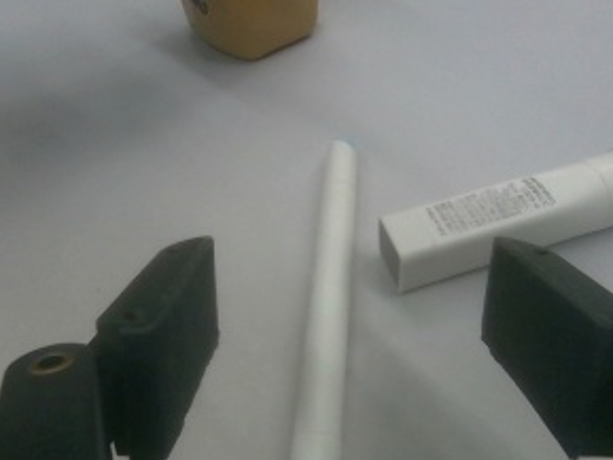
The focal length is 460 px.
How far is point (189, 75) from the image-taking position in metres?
0.256

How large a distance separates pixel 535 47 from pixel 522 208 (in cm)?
14.7

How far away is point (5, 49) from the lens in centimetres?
29.8

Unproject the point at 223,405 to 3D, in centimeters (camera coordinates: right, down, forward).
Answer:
(-2.4, 5.1, 13.2)

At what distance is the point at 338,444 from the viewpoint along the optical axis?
0.116 meters

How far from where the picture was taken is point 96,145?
0.222 m

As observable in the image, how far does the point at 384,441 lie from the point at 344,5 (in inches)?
10.49

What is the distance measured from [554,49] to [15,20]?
350 millimetres

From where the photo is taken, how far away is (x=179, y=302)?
75 millimetres

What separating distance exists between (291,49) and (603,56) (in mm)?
163

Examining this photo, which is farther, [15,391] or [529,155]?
[529,155]

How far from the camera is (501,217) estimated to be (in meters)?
0.141

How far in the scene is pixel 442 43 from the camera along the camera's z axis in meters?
0.255

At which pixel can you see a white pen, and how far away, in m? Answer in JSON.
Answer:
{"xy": [329, 302], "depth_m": 0.143}

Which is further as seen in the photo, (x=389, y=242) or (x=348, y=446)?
(x=389, y=242)

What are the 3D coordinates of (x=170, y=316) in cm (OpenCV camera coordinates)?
(-2.1, 1.3, 7.1)

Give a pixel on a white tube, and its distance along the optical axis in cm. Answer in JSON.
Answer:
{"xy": [522, 219], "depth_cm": 14.1}

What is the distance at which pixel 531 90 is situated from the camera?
219mm

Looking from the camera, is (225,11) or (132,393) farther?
(225,11)
